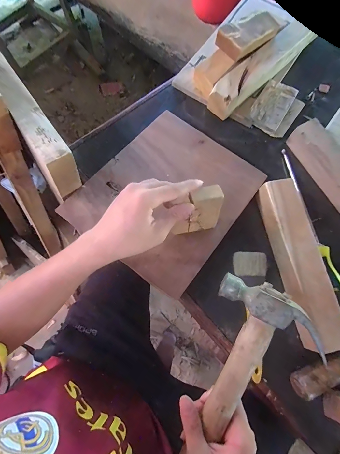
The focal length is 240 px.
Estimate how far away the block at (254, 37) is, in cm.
44.4
